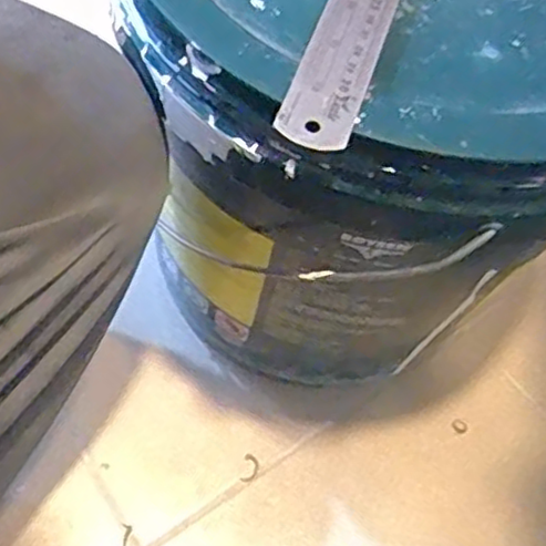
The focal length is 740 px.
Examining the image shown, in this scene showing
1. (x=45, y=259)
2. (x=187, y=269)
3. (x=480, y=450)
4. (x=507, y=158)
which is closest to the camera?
(x=507, y=158)

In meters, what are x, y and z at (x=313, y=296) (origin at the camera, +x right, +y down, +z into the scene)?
(0.021, 0.012, 0.429)

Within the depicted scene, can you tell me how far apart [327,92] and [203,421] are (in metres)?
0.337

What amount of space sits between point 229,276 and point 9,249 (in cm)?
17.5

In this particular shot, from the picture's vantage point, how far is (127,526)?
1.698ft

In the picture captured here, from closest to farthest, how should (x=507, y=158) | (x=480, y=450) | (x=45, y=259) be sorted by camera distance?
(x=507, y=158), (x=45, y=259), (x=480, y=450)

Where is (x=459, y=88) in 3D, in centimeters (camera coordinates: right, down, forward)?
(7.5, -7.6, 31.0)

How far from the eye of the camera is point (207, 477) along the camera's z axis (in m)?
0.542

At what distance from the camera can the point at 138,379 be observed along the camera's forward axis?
0.565 metres

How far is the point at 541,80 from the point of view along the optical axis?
326 millimetres

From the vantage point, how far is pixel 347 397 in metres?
0.570

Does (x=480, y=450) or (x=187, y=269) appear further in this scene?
(x=480, y=450)

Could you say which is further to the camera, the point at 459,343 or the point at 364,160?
the point at 459,343

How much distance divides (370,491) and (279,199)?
0.979 ft

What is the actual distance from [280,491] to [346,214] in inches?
11.44

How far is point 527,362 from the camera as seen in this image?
0.617 meters

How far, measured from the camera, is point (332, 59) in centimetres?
29.6

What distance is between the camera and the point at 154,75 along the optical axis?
32.4 cm

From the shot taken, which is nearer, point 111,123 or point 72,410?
point 111,123

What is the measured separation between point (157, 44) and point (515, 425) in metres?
0.419

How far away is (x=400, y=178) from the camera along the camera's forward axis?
11.56 inches

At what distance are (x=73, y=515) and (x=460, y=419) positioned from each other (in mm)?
288

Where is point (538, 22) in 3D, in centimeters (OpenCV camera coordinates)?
(11.8, -11.3, 34.3)
